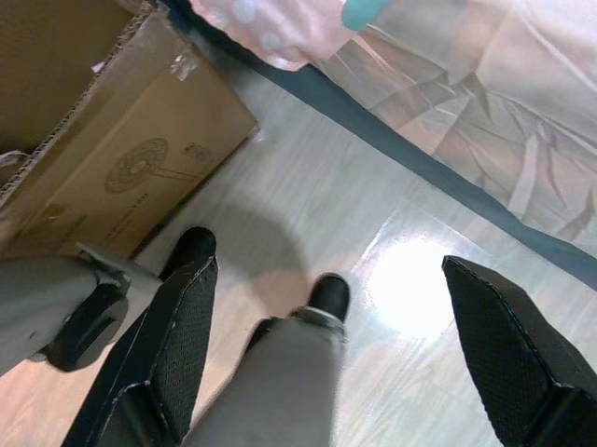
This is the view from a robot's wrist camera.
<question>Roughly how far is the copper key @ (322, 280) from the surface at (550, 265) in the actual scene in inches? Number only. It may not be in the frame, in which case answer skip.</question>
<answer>skip</answer>
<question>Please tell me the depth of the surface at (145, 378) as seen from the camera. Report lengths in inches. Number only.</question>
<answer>2.6</answer>
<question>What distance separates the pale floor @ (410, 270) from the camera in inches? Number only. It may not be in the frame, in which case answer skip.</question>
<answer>25.1</answer>
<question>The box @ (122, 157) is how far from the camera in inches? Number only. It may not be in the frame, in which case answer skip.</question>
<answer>14.9</answer>
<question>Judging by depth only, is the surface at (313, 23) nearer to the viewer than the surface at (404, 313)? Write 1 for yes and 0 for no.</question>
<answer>1</answer>
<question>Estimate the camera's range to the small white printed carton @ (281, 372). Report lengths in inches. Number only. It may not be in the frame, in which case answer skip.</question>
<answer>skip</answer>
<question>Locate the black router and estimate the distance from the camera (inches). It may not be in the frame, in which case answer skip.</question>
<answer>skip</answer>
